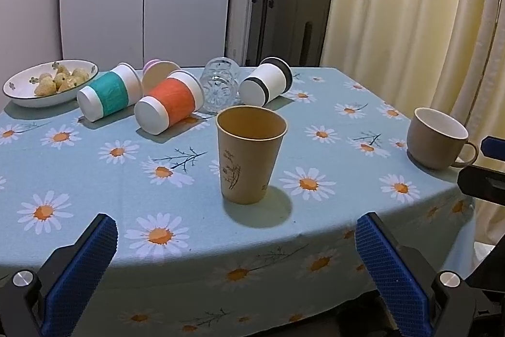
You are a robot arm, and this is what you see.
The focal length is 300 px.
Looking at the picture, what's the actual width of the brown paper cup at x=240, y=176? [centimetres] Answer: Roughly 5.6 centimetres.
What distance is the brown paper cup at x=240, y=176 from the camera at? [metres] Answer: Roughly 0.292 metres.
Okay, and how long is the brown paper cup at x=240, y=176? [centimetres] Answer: Roughly 10.3 centimetres.
